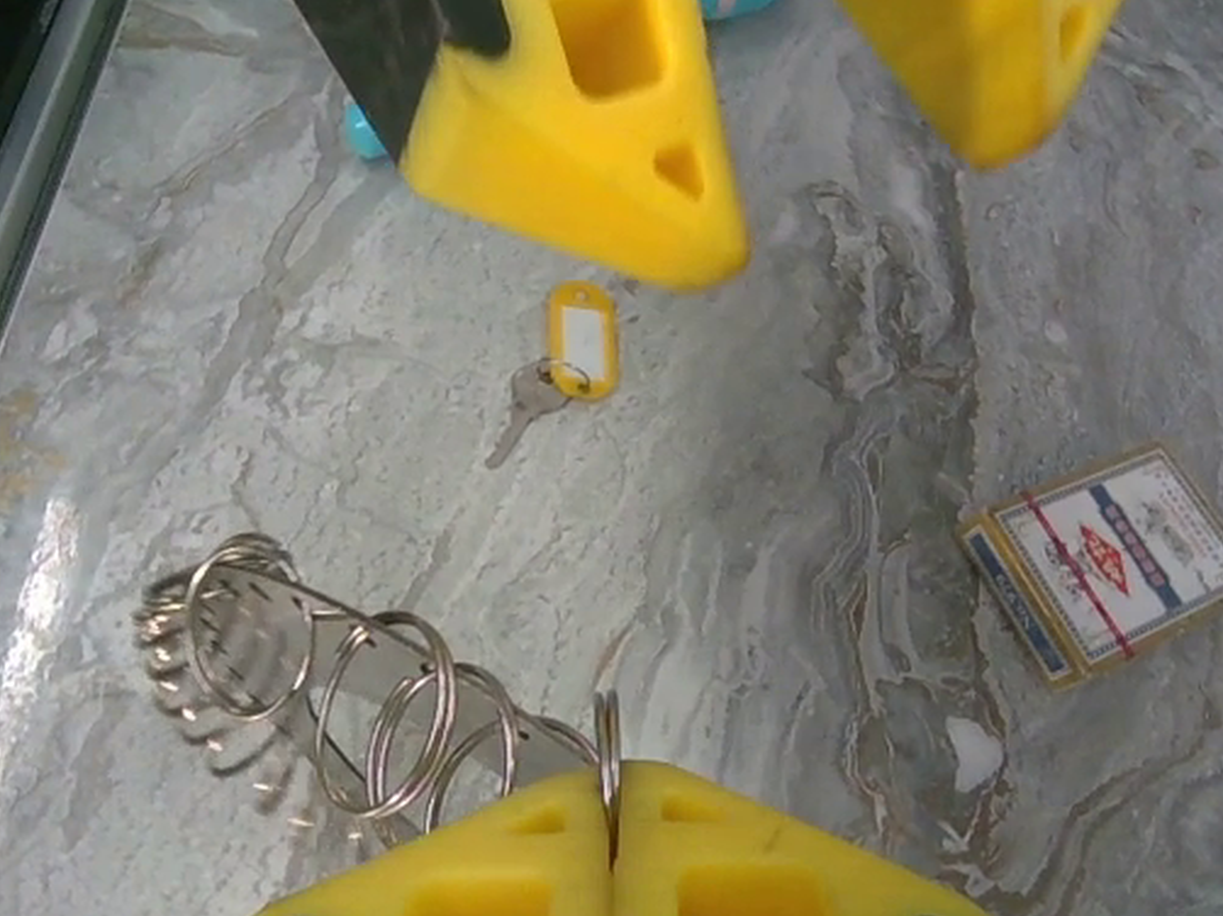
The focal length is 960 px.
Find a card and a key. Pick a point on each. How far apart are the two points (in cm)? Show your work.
Card: at (1109, 566), depth ≈ 30.1 cm
Key: at (576, 339), depth ≈ 31.7 cm
Gap in the image plane ≈ 18.5 cm
Depth gap = 31.7 − 30.1 = 1.6 cm
Straight-line distance = √(gap in the image plane² + depth gap²) = √(18.5² + 1.6²) = 18.6 cm
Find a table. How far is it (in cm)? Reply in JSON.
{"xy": [137, 361], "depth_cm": 27.9}
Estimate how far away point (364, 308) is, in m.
0.306
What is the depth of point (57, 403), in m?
0.268
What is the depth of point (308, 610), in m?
0.242
